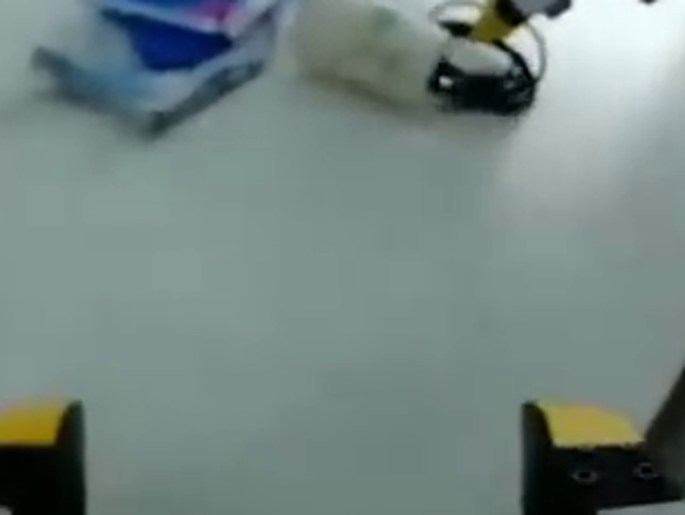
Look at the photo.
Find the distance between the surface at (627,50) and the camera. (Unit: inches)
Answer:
About 18.1in
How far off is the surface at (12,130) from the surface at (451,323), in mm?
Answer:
About 255mm
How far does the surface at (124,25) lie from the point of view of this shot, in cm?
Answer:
About 26.4cm
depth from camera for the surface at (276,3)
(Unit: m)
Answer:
About 0.317m
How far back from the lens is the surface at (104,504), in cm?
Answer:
About 13.5cm
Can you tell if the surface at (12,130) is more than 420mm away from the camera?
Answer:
No
